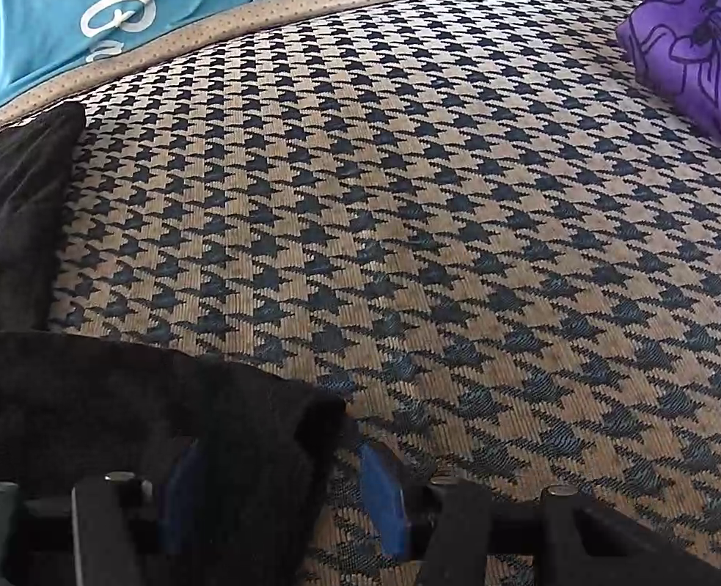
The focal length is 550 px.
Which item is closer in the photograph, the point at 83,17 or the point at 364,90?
the point at 364,90

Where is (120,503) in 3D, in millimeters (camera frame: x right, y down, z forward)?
(-39, 35, 79)

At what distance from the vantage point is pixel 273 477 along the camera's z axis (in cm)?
15.4

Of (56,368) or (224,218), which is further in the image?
(224,218)

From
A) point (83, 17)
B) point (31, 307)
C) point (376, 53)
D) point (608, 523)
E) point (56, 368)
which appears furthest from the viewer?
point (83, 17)

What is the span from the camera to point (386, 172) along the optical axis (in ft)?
0.92

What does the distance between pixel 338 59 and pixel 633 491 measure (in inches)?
12.95

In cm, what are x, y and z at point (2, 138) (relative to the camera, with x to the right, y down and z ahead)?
(-27.7, -12.9, 35.2)

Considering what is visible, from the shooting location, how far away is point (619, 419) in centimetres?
17.1

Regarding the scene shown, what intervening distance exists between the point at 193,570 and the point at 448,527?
0.315ft

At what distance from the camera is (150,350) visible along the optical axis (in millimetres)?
205

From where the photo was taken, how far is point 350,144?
0.985 ft

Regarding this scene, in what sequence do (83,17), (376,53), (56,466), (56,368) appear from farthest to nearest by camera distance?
1. (83,17)
2. (376,53)
3. (56,368)
4. (56,466)

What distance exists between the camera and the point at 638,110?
0.30 meters

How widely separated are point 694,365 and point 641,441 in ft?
0.14

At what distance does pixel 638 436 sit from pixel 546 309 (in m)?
0.06

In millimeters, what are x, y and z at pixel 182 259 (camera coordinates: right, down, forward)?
(-87, -17, 258)

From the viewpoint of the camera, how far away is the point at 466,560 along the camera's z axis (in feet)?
0.22

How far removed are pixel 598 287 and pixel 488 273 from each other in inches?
1.87

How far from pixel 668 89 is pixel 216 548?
0.986 ft

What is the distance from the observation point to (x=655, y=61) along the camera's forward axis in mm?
243

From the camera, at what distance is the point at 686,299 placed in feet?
0.65

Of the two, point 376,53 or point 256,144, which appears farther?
point 376,53
